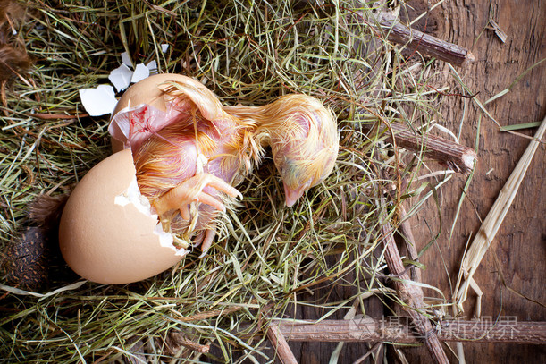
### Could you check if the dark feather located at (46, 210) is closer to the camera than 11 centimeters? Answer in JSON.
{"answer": false}

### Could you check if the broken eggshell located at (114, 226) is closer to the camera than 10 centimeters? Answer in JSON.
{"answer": false}

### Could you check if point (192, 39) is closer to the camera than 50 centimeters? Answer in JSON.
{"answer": true}

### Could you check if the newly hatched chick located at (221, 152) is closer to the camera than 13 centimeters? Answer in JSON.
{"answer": false}

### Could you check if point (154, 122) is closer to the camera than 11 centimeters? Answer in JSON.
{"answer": false}

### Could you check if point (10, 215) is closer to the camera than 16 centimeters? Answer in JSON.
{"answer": false}

